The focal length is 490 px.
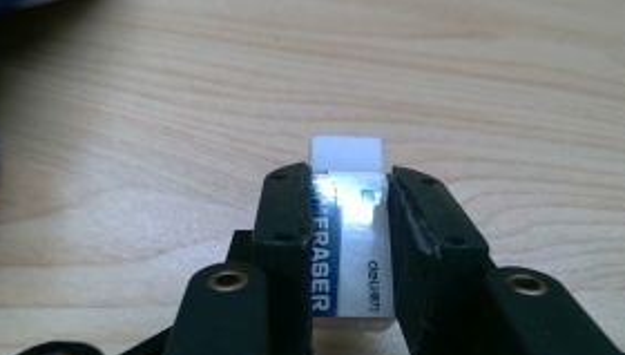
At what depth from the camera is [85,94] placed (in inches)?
6.21

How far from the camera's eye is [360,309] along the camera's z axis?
84 mm

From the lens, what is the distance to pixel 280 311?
76 mm

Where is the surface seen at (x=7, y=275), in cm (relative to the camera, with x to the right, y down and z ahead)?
(-7.9, 2.6, 12.4)

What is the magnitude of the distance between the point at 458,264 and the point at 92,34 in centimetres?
15.5

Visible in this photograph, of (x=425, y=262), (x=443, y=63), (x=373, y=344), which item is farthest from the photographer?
(x=443, y=63)

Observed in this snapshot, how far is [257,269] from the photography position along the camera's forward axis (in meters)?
0.074

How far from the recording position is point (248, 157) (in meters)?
0.148

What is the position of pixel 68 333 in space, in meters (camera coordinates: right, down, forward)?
(-0.060, 0.038, 0.117)

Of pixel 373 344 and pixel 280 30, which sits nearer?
pixel 373 344

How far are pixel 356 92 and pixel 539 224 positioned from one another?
7.1cm

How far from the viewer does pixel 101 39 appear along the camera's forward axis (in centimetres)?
17.2

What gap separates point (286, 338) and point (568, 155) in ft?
0.400

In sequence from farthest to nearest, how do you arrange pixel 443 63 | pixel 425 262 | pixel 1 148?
1. pixel 443 63
2. pixel 1 148
3. pixel 425 262

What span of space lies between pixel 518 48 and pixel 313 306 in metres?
0.143

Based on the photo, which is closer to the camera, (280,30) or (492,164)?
(492,164)

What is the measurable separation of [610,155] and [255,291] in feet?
0.457

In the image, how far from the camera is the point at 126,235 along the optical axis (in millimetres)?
132

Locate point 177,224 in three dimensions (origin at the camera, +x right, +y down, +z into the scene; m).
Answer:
(-0.038, 0.013, 0.135)

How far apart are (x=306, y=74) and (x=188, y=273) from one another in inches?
3.12

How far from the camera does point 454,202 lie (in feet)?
0.282

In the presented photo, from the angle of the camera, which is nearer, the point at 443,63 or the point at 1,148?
the point at 1,148

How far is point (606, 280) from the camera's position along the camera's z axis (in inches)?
5.25
